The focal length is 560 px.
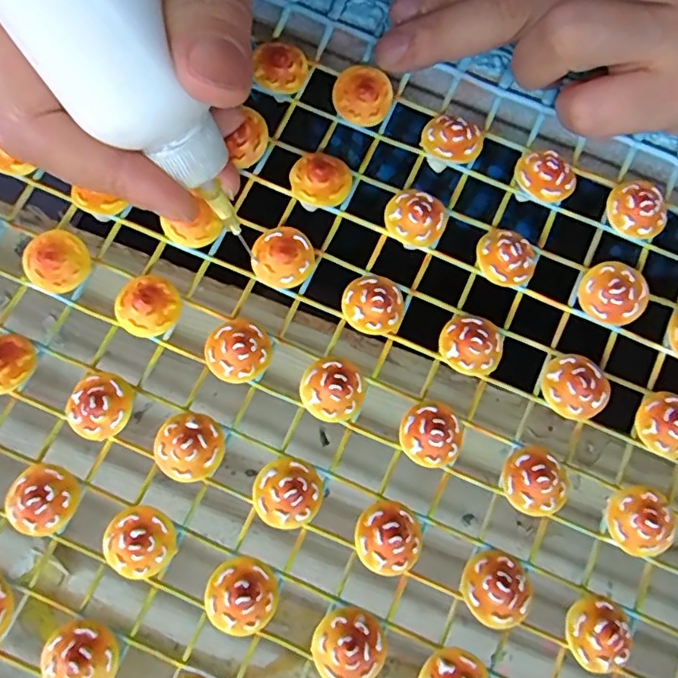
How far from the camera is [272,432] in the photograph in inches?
7.91

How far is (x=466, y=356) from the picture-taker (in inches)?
6.81

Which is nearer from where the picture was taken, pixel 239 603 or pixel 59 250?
pixel 239 603

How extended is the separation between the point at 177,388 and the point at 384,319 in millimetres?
79

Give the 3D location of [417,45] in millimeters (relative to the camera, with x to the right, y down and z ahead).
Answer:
(26, -97, 186)

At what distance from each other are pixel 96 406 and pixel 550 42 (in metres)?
0.17

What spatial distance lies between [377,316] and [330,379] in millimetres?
25

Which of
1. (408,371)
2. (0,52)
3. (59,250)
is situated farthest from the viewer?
(408,371)

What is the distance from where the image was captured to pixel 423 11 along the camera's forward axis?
7.47 inches

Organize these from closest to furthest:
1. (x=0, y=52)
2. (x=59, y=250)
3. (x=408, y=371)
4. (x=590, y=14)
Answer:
(x=0, y=52)
(x=590, y=14)
(x=59, y=250)
(x=408, y=371)

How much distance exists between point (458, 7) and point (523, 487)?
5.99 inches

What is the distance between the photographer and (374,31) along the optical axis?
20.1cm

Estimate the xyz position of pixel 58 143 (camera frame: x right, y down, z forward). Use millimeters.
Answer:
(-64, -45, 128)

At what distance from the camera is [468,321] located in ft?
0.58

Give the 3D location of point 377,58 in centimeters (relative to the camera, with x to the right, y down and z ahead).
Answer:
(1.3, -9.7, 19.4)

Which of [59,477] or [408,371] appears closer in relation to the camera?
[59,477]

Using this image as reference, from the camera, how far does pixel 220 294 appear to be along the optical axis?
0.679ft

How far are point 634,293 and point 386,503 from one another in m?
0.10

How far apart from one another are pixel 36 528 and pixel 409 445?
0.11 metres

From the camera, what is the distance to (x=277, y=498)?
0.16 meters

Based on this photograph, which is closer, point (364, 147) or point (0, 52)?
point (0, 52)

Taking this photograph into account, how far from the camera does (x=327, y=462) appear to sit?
195 mm

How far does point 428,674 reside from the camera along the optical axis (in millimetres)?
153
